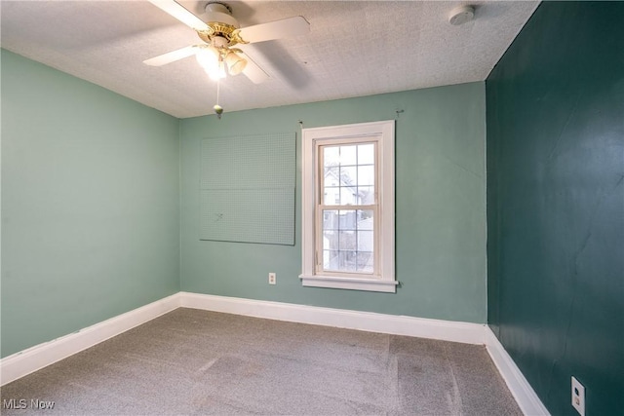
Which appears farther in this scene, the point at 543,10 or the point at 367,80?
the point at 367,80

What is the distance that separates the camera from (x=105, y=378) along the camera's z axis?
1932 mm

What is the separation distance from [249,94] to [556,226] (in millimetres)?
2536

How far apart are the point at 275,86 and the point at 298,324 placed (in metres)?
2.33

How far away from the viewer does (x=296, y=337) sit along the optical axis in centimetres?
255

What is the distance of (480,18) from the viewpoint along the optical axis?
161cm

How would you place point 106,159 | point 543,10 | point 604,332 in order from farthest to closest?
1. point 106,159
2. point 543,10
3. point 604,332

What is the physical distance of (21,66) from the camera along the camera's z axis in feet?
6.45

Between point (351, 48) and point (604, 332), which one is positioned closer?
point (604, 332)

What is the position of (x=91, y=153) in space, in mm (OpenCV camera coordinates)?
(-1932, -478, 2424)

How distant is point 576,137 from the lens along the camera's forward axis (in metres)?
1.17

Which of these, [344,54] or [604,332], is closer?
[604,332]

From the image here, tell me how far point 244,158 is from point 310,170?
81 centimetres

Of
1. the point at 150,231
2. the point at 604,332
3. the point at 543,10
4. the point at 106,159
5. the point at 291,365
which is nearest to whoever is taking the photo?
the point at 604,332

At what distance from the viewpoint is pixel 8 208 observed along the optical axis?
191 centimetres

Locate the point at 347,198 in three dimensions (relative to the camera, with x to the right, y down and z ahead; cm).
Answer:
(37, -10, 286)

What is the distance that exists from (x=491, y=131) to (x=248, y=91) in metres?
2.15

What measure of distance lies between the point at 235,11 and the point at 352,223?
1.99 m

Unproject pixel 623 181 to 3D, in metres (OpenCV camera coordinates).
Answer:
(1.05, -0.09, 0.93)

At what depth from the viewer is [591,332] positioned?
108cm

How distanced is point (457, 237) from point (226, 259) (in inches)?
95.8

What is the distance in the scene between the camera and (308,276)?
288cm

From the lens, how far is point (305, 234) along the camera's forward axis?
2.91 metres
